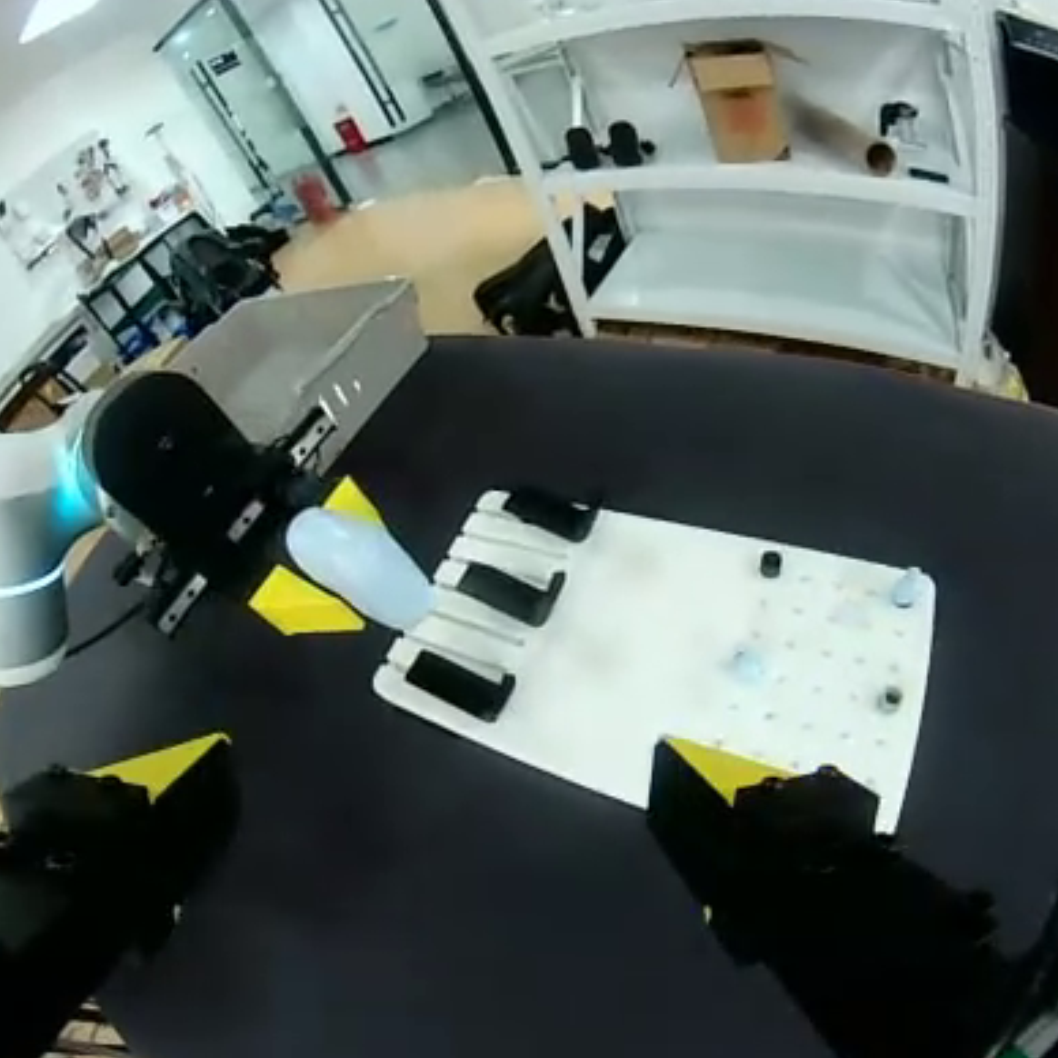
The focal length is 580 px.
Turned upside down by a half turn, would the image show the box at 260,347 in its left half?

no

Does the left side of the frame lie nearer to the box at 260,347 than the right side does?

yes

